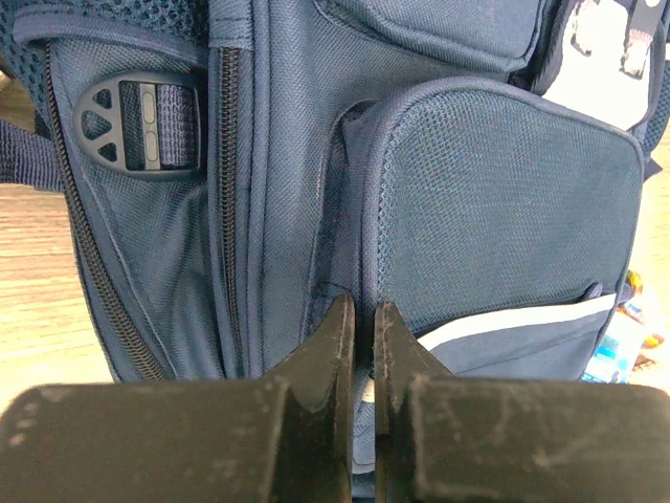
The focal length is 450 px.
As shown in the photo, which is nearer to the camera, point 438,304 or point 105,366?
point 438,304

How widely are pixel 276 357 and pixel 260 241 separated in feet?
0.139

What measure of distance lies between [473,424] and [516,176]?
17.8 cm

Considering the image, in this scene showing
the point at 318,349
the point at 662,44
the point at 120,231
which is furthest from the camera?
the point at 662,44

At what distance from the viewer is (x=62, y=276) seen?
211mm

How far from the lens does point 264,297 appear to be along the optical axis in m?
0.152

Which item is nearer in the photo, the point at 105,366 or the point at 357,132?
the point at 357,132

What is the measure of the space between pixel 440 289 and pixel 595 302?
14.2 centimetres

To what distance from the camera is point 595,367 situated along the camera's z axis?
0.322 meters

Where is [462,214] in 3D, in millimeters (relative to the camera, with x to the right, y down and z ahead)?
(50, -15, 173)

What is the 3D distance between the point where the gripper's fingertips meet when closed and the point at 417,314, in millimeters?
35

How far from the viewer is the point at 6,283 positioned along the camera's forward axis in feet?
0.665

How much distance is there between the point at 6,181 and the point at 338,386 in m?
0.175

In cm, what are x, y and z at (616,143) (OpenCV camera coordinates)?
(15.7, -6.0, 23.9)

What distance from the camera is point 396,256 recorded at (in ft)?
0.513

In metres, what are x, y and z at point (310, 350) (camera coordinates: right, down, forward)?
(-0.005, 0.021, 0.098)

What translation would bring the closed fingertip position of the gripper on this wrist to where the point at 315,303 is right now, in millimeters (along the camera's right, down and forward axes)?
(-15, -1, 9)

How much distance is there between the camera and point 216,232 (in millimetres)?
150

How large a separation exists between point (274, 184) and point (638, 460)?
0.419ft

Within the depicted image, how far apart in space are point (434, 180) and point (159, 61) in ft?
0.320

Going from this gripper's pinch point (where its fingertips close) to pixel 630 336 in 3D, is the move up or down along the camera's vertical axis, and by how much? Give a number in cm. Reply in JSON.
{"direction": "down", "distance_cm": 4.9}

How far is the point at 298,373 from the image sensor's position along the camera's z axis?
0.085 meters

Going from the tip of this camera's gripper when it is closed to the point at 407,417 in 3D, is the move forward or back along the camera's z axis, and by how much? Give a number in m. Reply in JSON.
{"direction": "back", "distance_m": 0.109}

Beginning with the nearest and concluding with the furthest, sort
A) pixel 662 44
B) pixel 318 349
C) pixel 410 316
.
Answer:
pixel 318 349 → pixel 410 316 → pixel 662 44

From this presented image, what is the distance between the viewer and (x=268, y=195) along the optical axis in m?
0.145

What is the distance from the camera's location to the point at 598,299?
0.261 meters

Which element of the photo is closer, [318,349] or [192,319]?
[318,349]
